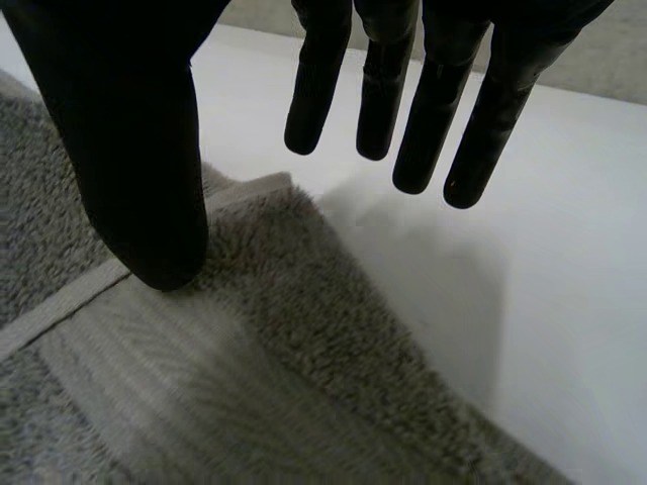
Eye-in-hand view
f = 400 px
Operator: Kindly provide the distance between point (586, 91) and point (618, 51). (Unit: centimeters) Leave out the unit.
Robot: 5.2
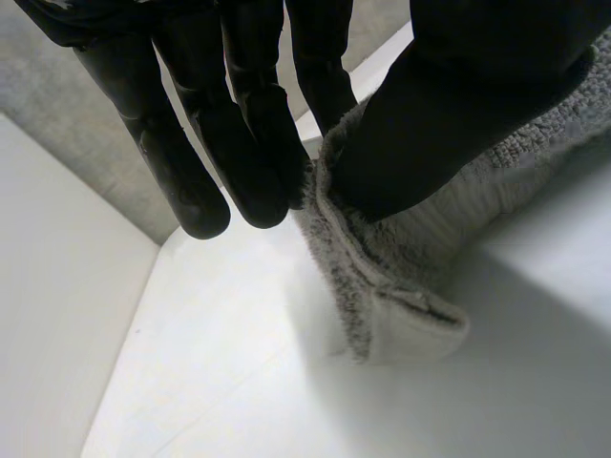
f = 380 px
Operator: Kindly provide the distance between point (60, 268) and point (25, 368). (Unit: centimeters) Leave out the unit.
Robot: 15.7
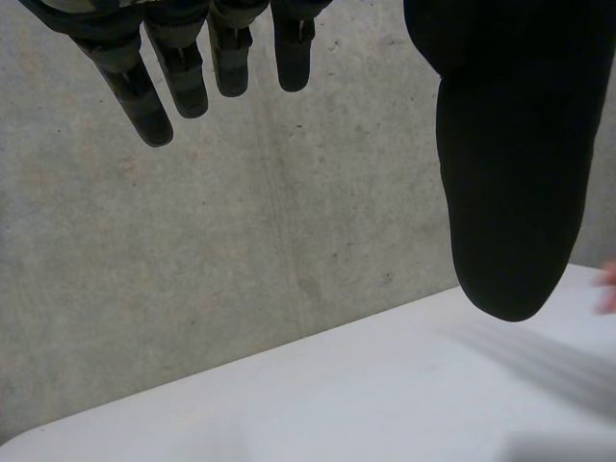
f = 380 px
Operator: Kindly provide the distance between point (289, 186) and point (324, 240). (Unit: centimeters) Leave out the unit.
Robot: 13.4
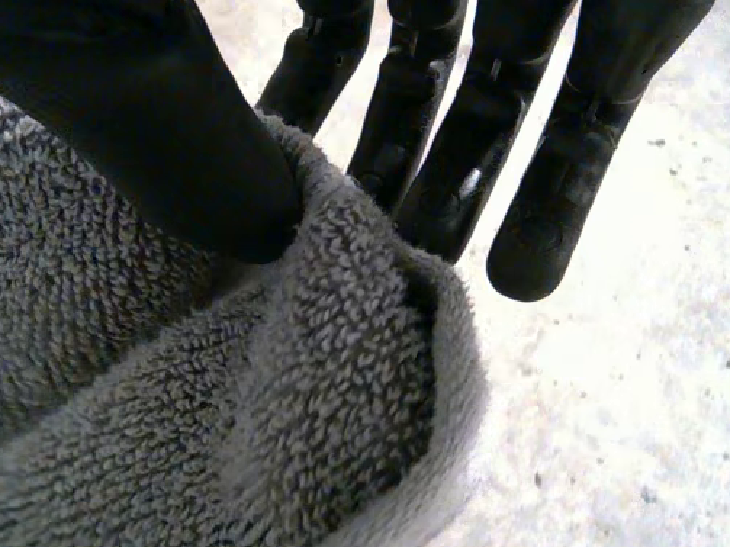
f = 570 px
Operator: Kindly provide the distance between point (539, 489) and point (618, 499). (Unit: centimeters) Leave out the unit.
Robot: 7.9
